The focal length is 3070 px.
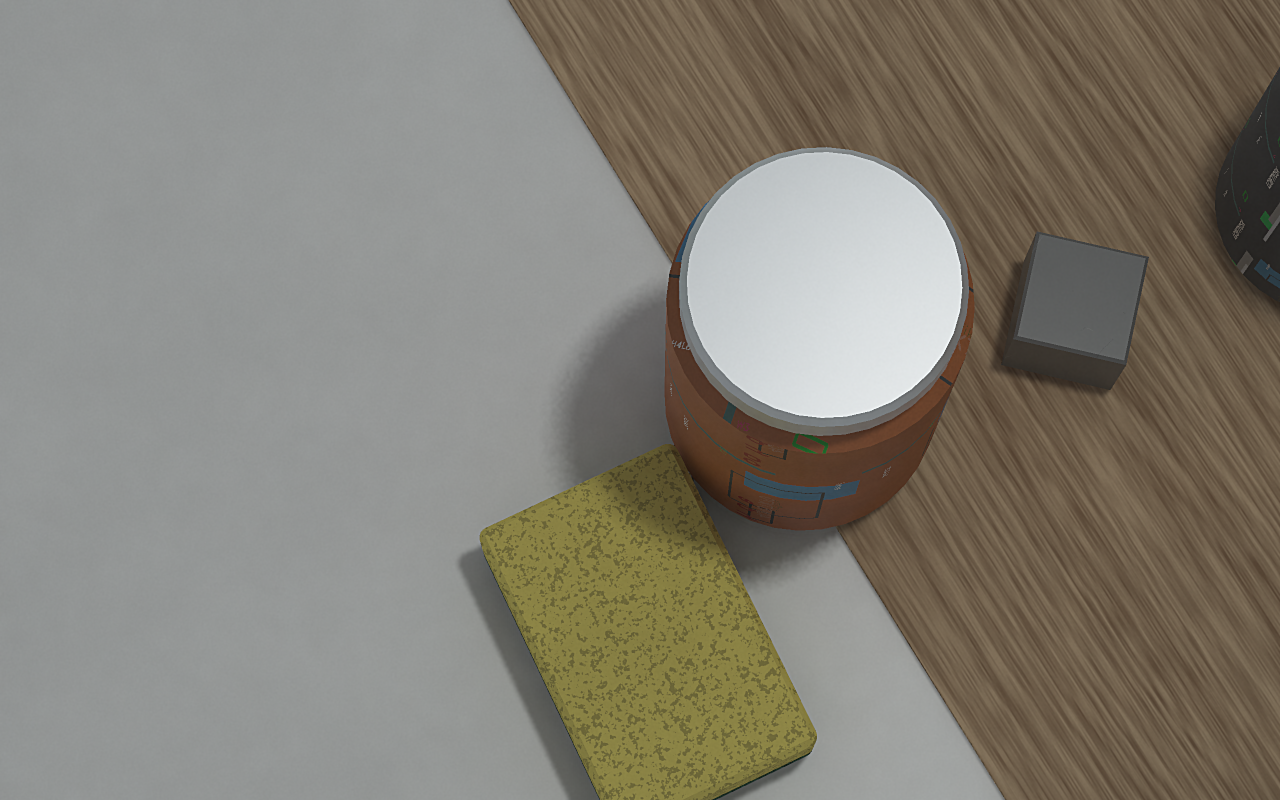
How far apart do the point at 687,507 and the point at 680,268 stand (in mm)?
106

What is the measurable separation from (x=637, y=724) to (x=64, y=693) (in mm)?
177

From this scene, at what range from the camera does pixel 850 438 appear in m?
0.825

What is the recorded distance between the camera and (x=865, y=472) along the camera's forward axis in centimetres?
86.4

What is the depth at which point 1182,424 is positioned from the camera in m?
0.949

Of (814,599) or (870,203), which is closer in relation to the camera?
(870,203)

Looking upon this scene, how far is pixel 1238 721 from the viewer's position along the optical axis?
0.928 meters

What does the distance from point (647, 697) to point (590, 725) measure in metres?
0.019

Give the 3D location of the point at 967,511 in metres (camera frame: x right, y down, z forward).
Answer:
(0.101, 0.034, 0.943)

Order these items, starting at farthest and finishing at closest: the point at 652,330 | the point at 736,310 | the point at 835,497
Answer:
the point at 652,330
the point at 835,497
the point at 736,310

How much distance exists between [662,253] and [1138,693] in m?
0.200

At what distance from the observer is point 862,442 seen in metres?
0.827

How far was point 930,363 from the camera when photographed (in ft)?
2.665

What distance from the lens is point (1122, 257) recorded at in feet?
3.036

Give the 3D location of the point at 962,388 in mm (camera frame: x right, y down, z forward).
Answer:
(100, -4, 952)

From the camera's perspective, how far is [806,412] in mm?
809

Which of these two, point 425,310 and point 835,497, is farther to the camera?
point 425,310
